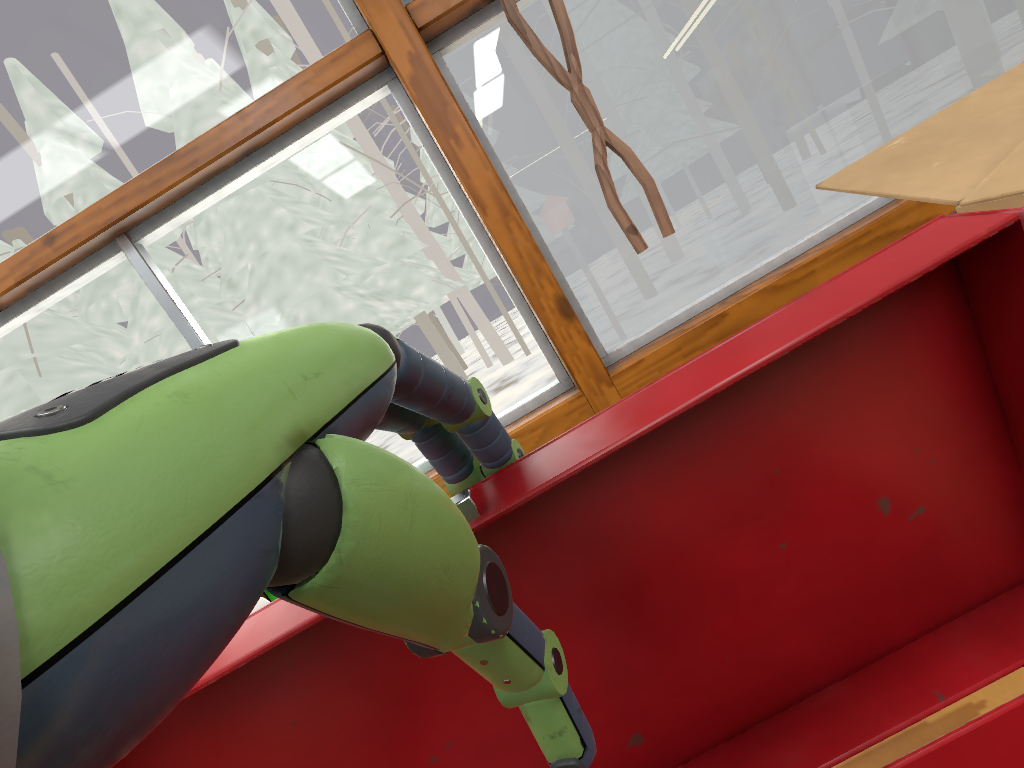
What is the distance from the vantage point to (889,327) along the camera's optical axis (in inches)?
7.40

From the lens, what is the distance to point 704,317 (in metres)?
0.903

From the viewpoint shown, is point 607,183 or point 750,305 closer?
point 607,183

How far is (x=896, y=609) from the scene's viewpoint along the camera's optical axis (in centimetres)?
22.0

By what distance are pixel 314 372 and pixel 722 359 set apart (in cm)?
13.5

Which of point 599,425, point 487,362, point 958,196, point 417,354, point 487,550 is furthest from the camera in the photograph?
point 487,362

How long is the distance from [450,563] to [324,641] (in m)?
0.139

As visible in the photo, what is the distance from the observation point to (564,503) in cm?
19.4

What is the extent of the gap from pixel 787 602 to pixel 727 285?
32.35 inches

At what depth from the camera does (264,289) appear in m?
7.639

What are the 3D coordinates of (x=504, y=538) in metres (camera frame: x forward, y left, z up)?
(0.195, 0.003, -0.059)

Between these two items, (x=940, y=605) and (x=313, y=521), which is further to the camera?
(x=940, y=605)

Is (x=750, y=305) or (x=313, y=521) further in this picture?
(x=750, y=305)

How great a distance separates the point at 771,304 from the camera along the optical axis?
891 millimetres

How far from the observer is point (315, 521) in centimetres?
7.5

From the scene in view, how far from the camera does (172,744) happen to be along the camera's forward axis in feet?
0.670

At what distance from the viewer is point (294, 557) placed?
7.4 centimetres

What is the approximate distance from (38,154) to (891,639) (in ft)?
39.794

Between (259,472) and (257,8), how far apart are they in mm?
12045

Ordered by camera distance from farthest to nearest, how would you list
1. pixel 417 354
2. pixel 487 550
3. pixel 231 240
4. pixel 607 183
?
pixel 231 240
pixel 607 183
pixel 417 354
pixel 487 550

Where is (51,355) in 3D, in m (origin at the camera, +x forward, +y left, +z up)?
(6.691, 6.074, 0.376)

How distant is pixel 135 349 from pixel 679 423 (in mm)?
11351

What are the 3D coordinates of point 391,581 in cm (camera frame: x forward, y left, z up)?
(8.5, 2.0, -3.3)
